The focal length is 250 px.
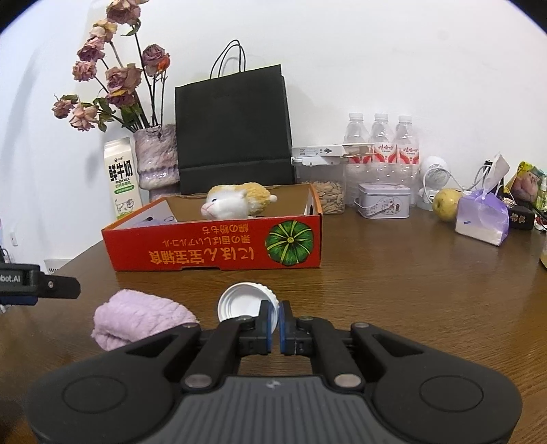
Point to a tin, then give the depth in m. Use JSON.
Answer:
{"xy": [383, 200], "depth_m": 0.465}

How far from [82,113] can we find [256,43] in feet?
1.45

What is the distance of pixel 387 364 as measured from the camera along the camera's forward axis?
6.0 cm

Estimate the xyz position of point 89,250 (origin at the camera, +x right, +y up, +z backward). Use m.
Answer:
(-0.422, -0.008, -0.470)

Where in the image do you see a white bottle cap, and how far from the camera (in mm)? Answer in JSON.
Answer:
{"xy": [239, 302], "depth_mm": 154}

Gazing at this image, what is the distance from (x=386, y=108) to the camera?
0.51 meters

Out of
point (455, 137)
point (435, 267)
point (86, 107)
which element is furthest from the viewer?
point (455, 137)

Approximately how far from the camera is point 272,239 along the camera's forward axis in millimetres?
305

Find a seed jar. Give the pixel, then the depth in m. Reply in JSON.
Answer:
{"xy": [328, 191], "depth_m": 0.511}

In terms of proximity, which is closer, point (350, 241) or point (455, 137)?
point (350, 241)

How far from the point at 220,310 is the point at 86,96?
908 millimetres

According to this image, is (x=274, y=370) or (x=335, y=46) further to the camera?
(x=335, y=46)

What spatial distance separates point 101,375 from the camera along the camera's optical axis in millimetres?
49

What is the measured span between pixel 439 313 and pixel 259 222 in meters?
0.22

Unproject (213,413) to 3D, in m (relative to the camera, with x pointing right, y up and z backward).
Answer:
(-0.012, -0.035, -0.044)

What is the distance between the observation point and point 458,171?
0.53 metres

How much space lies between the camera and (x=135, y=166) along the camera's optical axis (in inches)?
20.79

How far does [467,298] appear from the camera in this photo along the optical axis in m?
0.21

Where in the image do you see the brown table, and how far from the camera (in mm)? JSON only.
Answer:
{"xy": [410, 290], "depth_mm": 248}

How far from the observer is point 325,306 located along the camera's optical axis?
9.56 inches

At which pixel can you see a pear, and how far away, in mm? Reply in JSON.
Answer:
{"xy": [446, 203], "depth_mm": 407}

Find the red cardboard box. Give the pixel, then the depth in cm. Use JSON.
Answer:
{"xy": [212, 253], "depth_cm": 32.0}

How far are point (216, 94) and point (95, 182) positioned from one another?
543 millimetres
